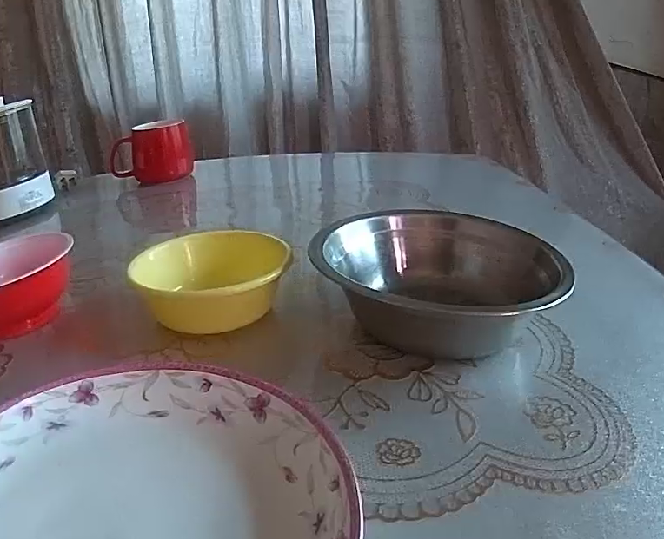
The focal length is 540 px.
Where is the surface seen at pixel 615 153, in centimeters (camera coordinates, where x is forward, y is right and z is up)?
(174.7, 103.8, 48.3)

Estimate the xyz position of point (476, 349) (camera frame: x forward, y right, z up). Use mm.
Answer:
(308, 86, -44)

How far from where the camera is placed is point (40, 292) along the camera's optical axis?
34.4cm

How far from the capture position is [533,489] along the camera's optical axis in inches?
8.75

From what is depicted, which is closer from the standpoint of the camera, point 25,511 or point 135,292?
point 25,511

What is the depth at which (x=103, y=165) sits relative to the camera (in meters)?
1.82

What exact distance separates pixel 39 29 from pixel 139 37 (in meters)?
0.38

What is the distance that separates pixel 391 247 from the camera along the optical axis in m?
0.39

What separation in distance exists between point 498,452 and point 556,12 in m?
1.87

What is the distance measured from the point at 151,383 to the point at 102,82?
5.825 ft

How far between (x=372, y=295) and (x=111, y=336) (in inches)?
7.41

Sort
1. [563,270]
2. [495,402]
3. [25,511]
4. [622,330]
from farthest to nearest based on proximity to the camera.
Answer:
1. [622,330]
2. [563,270]
3. [495,402]
4. [25,511]

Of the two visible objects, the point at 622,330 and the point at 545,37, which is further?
the point at 545,37

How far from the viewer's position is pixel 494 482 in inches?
8.95

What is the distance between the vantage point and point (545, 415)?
274 millimetres

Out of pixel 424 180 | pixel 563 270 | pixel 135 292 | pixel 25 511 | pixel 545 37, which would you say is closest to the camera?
pixel 25 511

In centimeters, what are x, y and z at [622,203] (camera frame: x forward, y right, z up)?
(174.5, 105.5, 29.8)

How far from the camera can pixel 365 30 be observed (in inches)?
69.15

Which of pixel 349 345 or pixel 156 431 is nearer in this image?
pixel 156 431

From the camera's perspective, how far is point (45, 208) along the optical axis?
0.68 meters

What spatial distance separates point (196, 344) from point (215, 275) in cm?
8.3

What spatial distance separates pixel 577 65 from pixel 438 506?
6.248 feet

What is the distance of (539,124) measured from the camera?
1664 millimetres
